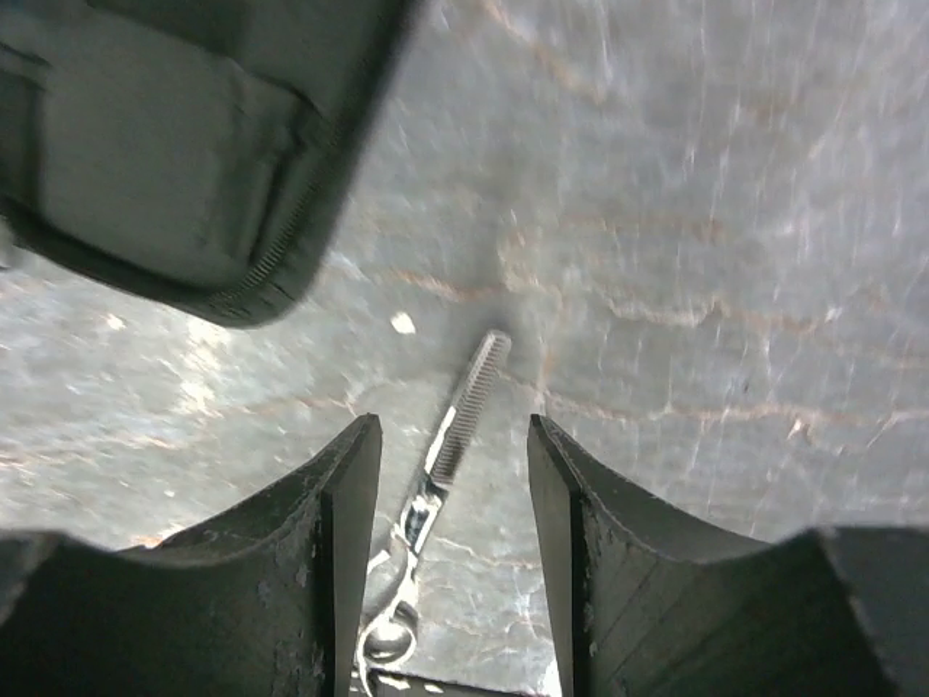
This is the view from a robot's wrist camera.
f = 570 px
**Question:** does the tool need to go right to center on the scissors
(Y/N)
**Answer:** N

